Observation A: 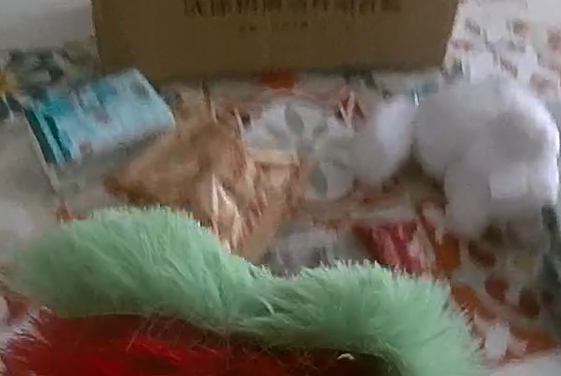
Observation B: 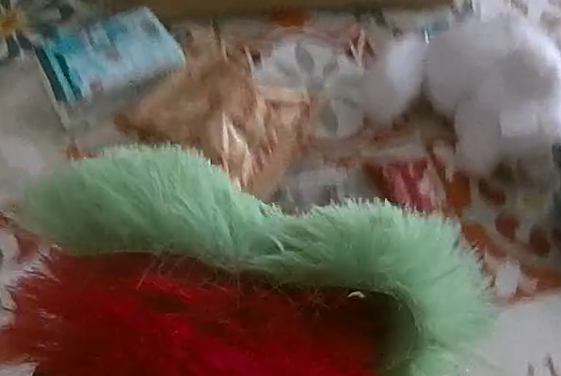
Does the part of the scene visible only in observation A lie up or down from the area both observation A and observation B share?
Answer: up
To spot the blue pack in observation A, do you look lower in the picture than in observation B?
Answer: yes
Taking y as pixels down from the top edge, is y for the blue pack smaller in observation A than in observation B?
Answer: no
